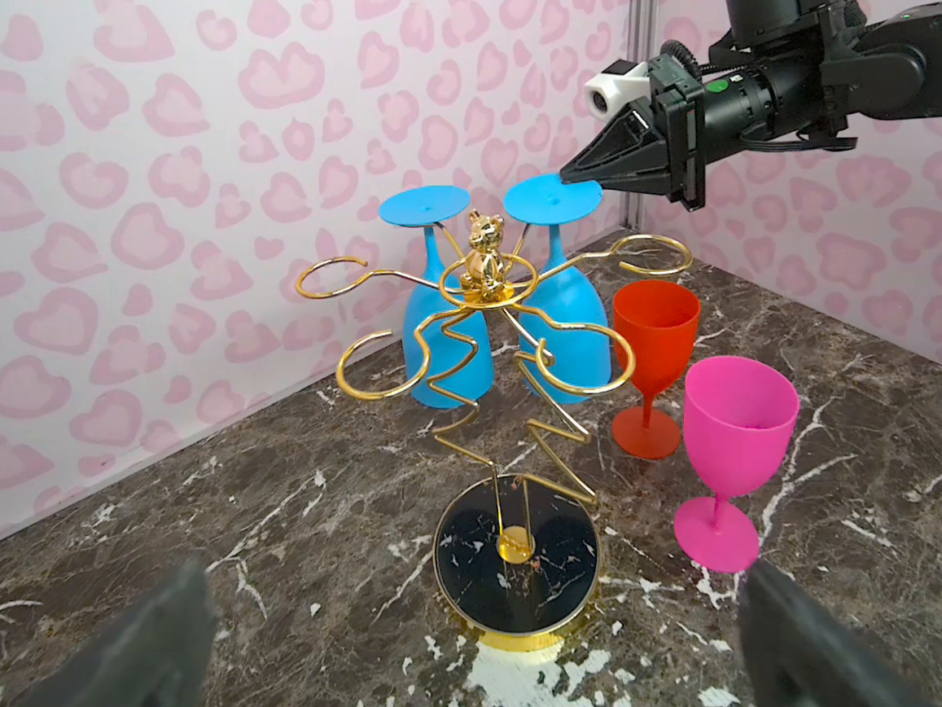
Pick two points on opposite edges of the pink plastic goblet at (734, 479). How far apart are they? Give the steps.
Physical size ≈ 18.7 cm
Edges: (728, 572), (744, 357)
Apparent size = √((744 − 728)² + (572 − 357)²) = 216 px
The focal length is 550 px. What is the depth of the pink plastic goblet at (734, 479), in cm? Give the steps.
Distance from the camera = focal length × physical size ÷ apparent size = 550 × 18.7 ÷ 216 = 47.6 cm
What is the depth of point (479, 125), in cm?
82.6
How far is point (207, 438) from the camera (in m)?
0.695
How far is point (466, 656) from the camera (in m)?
0.456
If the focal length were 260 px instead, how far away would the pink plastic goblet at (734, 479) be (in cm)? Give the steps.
Distance from the camera = focal length × physical size ÷ apparent size = 260 × 18.7 ÷ 216 = 22.5 cm
